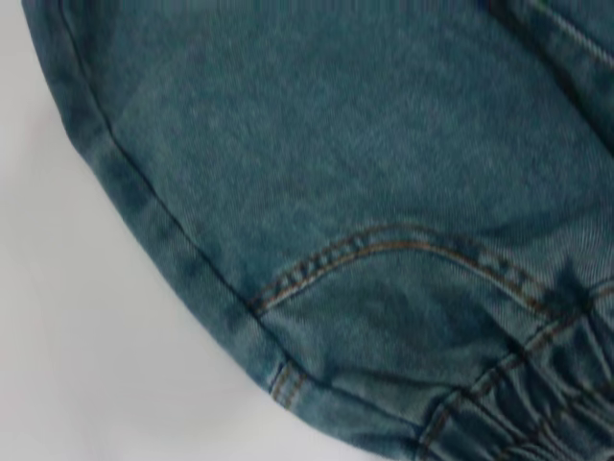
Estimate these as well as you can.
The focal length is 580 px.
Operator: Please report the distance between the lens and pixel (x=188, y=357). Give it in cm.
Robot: About 24.5 centimetres from the camera.
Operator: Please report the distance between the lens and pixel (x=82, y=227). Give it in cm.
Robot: It's about 27.3 centimetres away.
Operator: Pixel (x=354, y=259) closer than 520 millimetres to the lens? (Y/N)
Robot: Y
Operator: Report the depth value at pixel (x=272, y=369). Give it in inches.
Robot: It's roughly 9.1 inches from the lens.
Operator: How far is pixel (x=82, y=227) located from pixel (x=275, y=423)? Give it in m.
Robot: roughly 0.128 metres
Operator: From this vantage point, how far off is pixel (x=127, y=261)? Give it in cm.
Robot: 26.3 centimetres, roughly.
